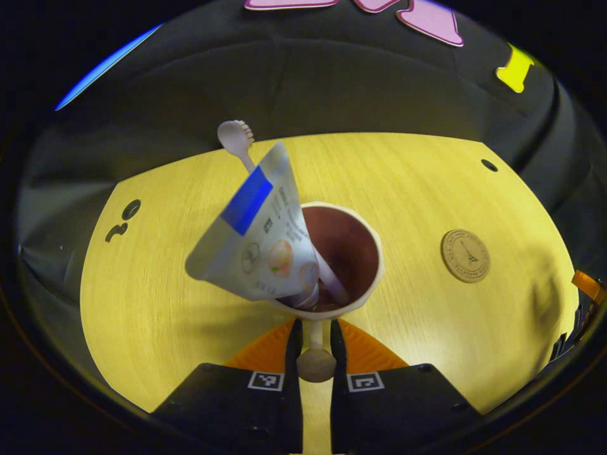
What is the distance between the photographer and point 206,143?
33.2cm

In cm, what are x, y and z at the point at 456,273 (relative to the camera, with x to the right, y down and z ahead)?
(19.5, 6.7, 20.1)

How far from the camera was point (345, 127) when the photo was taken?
1.147 feet

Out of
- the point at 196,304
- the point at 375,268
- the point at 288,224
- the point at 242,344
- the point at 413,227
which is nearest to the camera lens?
the point at 288,224

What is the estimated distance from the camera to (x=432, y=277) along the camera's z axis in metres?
0.20

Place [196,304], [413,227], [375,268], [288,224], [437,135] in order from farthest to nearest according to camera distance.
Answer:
[437,135]
[413,227]
[196,304]
[375,268]
[288,224]

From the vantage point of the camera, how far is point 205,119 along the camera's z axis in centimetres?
27.4

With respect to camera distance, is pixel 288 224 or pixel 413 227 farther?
pixel 413 227

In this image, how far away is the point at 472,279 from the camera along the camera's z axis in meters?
0.19

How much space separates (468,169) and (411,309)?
0.39m

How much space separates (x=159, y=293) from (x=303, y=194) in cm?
25.4

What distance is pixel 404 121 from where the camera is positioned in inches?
13.13

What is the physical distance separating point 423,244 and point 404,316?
4.36 inches

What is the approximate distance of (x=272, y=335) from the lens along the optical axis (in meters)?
0.11

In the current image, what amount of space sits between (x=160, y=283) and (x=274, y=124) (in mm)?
341

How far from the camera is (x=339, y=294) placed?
134 millimetres

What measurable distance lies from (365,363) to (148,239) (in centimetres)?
33.0

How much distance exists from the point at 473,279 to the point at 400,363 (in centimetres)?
22.1

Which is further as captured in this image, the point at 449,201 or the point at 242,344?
the point at 449,201

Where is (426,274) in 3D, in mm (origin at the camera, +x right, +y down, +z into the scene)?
(147, 64, 206)

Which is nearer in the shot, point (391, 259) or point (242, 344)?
point (242, 344)

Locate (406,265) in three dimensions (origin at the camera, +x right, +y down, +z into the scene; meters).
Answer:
(0.122, 0.051, 0.215)

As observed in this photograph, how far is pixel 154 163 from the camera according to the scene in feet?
1.09
